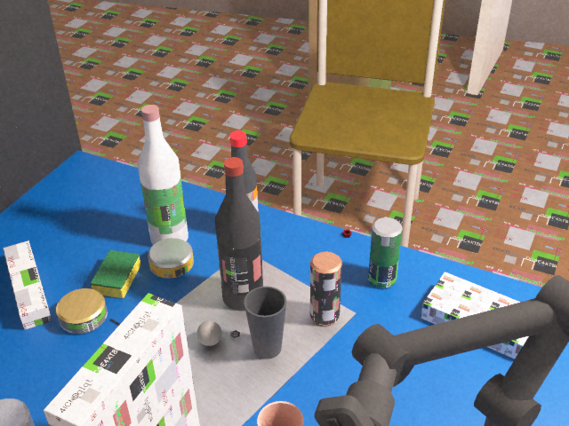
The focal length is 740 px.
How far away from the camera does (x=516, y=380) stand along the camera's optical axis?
3.057ft

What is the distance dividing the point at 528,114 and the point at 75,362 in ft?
8.715

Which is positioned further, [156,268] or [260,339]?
[156,268]

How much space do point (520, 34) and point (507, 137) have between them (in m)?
0.964

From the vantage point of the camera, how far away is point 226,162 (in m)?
1.167

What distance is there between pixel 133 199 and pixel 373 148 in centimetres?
98.8

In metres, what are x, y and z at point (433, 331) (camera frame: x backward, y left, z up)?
(-0.938, -0.190, -0.151)

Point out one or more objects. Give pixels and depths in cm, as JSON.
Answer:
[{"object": "can", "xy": [384, 252], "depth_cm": 130.9}, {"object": "ball", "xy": [209, 333], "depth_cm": 123.9}]

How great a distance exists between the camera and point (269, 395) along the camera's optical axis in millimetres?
1184

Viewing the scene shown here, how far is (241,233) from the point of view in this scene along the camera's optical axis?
1213 millimetres

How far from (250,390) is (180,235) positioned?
0.389 m

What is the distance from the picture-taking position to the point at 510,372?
0.942 m

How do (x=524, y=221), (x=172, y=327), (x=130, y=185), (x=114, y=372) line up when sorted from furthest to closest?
(x=524, y=221) > (x=130, y=185) > (x=172, y=327) > (x=114, y=372)

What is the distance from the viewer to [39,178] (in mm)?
1643

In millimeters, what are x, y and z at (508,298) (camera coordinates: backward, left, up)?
(-1290, -392, -150)

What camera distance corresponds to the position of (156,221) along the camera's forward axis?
4.660 feet

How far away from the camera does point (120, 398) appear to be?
88.5cm

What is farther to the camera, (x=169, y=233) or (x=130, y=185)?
(x=130, y=185)
